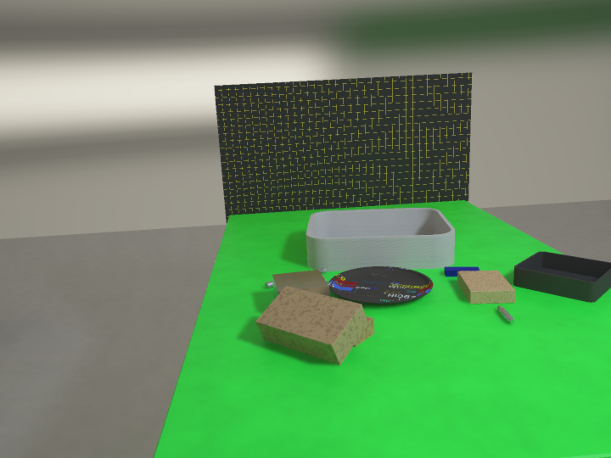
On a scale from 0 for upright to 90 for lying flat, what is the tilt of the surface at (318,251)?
Around 0°
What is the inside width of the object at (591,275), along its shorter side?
Around 0.105 m
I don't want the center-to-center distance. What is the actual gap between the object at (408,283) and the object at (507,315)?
Around 0.101 m
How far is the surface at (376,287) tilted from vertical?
Around 90°
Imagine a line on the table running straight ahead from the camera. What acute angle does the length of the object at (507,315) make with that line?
Around 1°
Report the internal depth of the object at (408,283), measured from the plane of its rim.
Around 0.009 m
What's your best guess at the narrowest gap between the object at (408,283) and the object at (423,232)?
Around 0.016 m
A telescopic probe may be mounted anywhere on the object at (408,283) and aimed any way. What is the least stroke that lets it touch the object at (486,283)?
Around 0.045 m
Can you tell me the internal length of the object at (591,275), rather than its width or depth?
Around 0.117 m
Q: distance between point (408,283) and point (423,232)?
Around 0.311 m
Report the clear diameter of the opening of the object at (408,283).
Around 0.158 m
